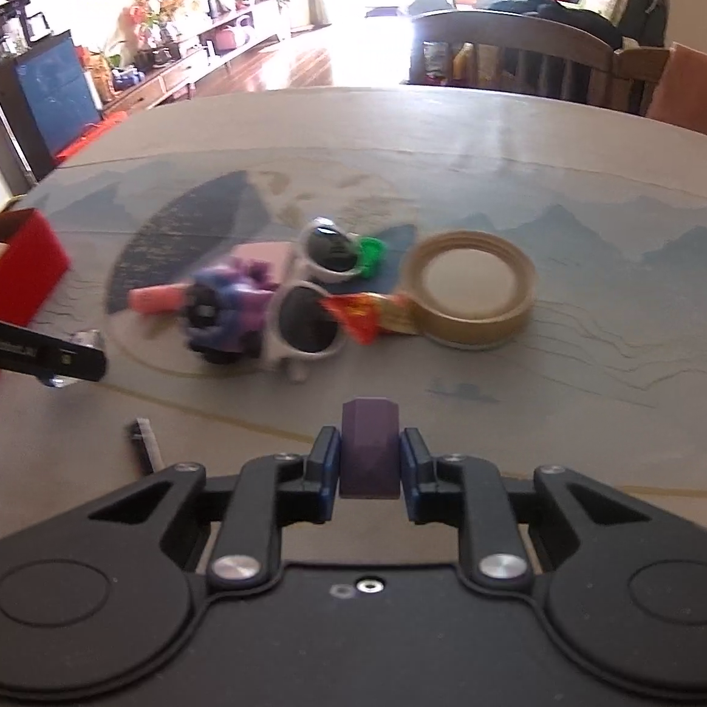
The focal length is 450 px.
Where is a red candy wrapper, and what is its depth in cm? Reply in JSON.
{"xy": [365, 316], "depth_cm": 23.9}
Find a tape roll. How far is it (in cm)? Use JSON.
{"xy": [470, 286], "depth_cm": 25.0}
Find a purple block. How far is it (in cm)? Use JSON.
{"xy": [368, 428], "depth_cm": 12.8}
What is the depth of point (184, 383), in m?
0.246
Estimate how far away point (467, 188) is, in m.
0.349
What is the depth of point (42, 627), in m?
0.036
